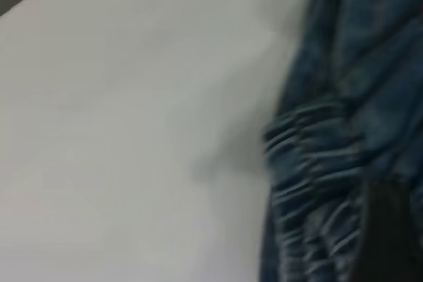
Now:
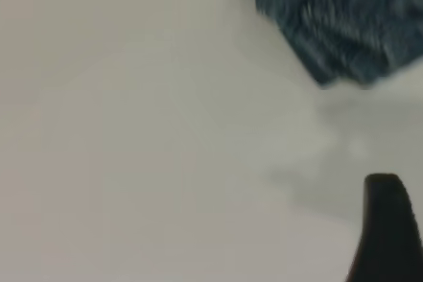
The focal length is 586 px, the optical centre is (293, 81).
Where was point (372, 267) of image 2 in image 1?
on the gripper
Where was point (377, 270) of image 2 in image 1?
on the gripper
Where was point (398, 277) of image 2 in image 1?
on the gripper
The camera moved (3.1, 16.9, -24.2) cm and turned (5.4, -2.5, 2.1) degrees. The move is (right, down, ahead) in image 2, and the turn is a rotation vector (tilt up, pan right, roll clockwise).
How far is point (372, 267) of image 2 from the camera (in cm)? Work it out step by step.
Same point in image 1: it moves with the camera, so can't triangulate
Depth ≈ 9.0 cm
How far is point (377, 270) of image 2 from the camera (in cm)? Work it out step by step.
Same point in image 1: it moves with the camera, so can't triangulate
Depth ≈ 8.9 cm
